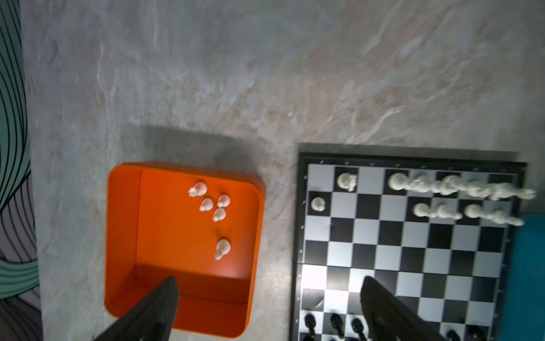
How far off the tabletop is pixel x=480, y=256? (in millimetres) 17 mm.
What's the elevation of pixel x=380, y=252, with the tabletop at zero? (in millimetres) 17 mm.
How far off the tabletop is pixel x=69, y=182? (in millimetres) 0 mm.
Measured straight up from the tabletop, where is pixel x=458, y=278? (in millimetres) 17 mm.
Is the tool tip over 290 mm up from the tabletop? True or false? False.
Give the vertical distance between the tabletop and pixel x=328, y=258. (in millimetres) 17 mm.
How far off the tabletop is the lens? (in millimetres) 270 mm.
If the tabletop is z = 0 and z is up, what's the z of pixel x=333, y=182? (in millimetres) 17 mm.
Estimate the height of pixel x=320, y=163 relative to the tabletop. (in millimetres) 17 mm.
